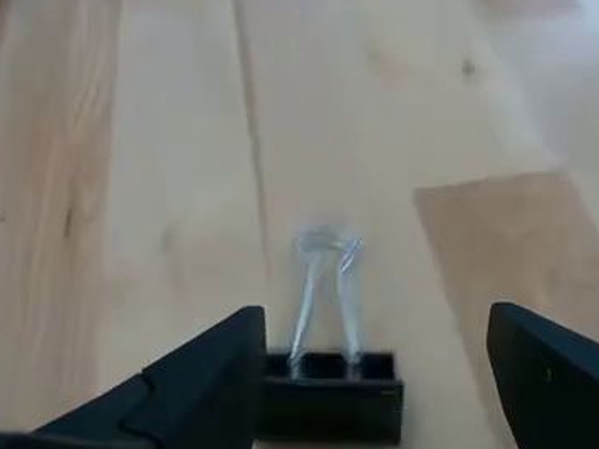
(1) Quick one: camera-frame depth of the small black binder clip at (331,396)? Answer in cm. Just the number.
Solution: 11.4
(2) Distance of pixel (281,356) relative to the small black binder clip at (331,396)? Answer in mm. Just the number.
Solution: 19
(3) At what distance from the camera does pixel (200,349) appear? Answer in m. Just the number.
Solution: 0.084
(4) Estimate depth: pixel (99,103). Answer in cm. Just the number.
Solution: 19.0
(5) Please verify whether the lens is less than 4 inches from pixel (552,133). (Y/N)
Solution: N
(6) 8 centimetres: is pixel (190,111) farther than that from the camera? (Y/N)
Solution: Y
